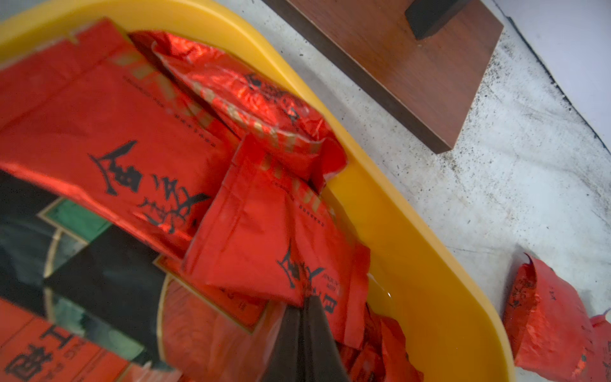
> The spot at pixel (163, 72) — depth?
A) 9 cm B) 13 cm
A)
> Depth reading at the spot at pixel (167, 347)?
A) 8 cm B) 5 cm
A)
> Estimate depth: the spot at pixel (58, 346).
A) 11 cm B) 7 cm
B)
> Compute the depth of the spot at pixel (117, 57) in camera coordinates.
A) 3 cm B) 8 cm C) 12 cm D) 5 cm
B)
> Say whether the spot at pixel (179, 305) is located less than 20 cm from the camera that shot this.
A) Yes B) No
A)
